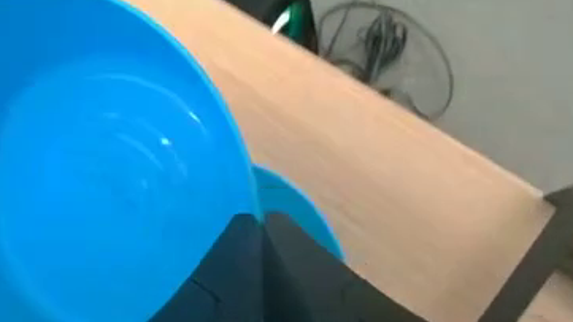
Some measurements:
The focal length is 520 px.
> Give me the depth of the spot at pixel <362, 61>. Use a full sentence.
Relative to the camera, the spot at pixel <362, 61> sits at a depth of 130.1 cm.
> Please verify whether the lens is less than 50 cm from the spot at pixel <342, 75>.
Yes.
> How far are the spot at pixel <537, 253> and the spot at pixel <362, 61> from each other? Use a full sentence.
Taking depth into account, the spot at pixel <537, 253> and the spot at pixel <362, 61> are 112.2 cm apart.
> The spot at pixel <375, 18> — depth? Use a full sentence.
Looking through the camera, the spot at pixel <375, 18> is about 131.6 cm away.
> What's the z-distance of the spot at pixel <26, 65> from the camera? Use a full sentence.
Judging by eye, the spot at pixel <26, 65> is 14.4 cm from the camera.
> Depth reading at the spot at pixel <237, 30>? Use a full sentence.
Measured from the camera, the spot at pixel <237, 30> is 28.9 cm away.
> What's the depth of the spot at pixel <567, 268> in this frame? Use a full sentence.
From the lens, the spot at pixel <567, 268> is about 38.0 cm away.
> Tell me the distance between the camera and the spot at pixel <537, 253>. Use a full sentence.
The camera is separated from the spot at pixel <537, 253> by 21.8 cm.
